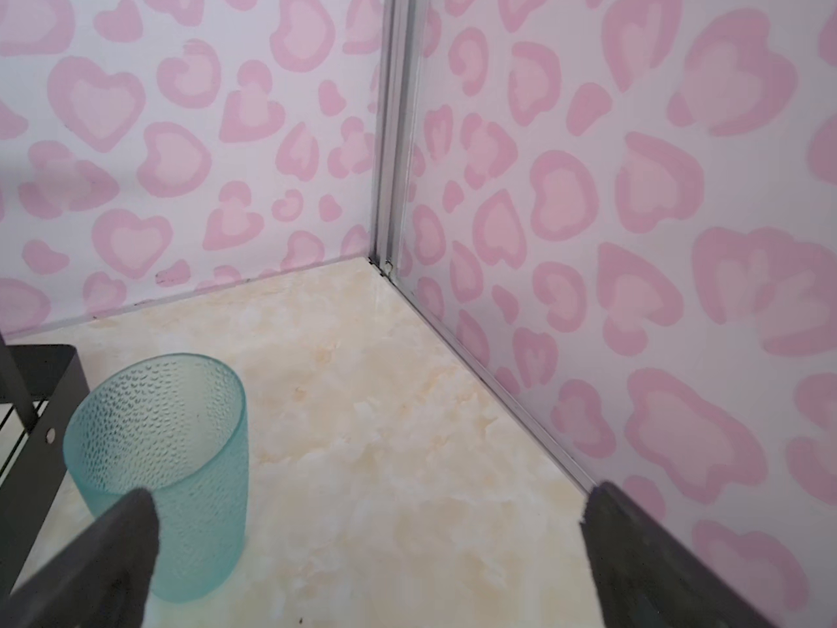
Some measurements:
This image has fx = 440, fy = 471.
Query: Left or right of the claw is the blue-green dimpled cup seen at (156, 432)? Reply in plain English.
Result: Measured against the claw, the blue-green dimpled cup lies left.
Query: So how far away from us is the blue-green dimpled cup in this picture? Reply in plain English.
Result: The range from the camera to the blue-green dimpled cup is 25.4 cm.
